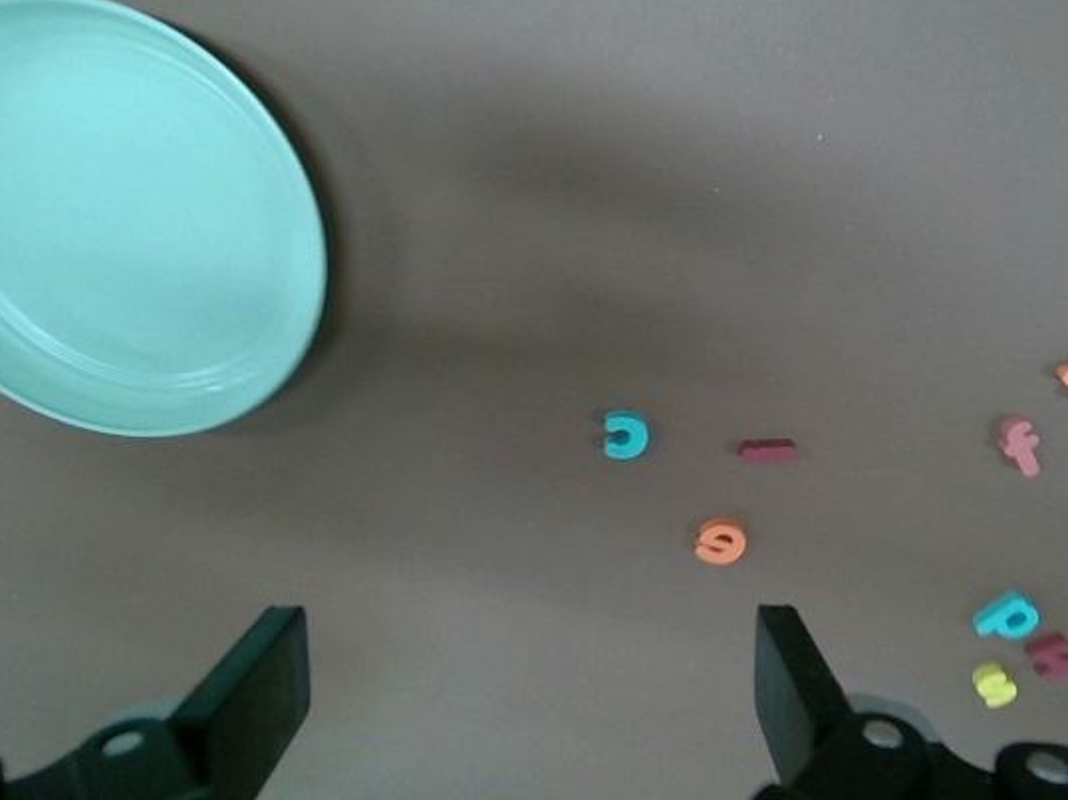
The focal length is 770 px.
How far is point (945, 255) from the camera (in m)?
0.353
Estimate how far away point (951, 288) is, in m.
0.359
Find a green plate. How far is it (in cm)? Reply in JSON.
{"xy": [132, 235], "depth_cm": 35.2}
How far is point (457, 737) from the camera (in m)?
0.482
